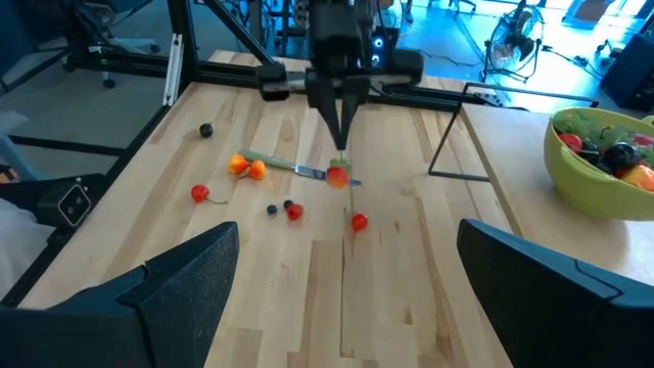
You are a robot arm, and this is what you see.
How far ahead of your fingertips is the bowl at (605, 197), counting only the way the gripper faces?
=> approx. 181 millimeters
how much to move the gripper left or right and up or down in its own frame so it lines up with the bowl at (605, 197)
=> 245 millimeters right, 62 millimeters down
